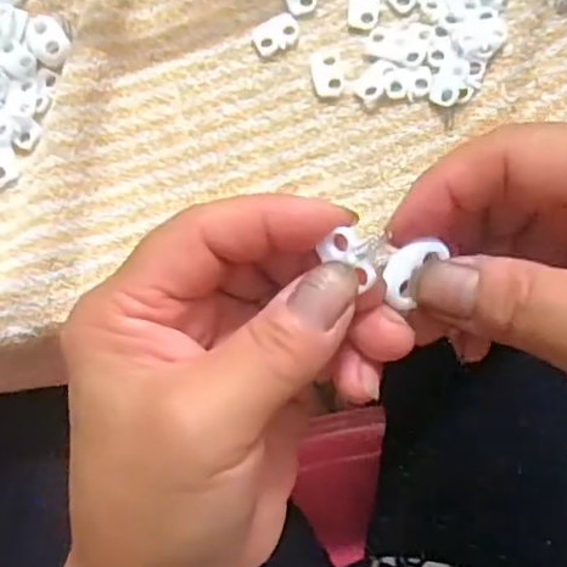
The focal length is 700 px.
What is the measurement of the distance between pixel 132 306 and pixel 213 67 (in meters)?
0.144

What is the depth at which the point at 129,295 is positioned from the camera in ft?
0.602

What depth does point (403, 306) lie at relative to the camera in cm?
19.4

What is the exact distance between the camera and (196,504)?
16.1 centimetres

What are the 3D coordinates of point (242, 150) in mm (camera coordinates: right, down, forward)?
(-17, -54, 284)

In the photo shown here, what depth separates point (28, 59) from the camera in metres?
0.290

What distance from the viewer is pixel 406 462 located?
1.294ft

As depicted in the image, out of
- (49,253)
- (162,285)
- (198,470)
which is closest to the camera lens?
(198,470)

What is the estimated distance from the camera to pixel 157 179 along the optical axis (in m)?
0.285

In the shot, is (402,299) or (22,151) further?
(22,151)

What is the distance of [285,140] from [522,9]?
0.351 ft

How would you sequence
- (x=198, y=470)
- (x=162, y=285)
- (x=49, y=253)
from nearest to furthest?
(x=198, y=470) < (x=162, y=285) < (x=49, y=253)

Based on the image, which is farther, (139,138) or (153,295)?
(139,138)

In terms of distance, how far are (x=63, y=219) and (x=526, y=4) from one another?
203 millimetres

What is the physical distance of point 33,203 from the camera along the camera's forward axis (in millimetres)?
279

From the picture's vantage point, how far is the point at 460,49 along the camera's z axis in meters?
0.276

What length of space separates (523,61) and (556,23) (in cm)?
2.4

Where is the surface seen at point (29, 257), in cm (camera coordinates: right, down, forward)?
(-10.1, -1.0, 27.7)

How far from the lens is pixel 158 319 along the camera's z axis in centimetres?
18.3

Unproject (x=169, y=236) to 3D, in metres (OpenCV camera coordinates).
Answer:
(-0.030, -0.012, 0.183)

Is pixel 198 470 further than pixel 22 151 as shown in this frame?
No

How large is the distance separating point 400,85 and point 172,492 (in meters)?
0.189

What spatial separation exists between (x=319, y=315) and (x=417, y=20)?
164 mm
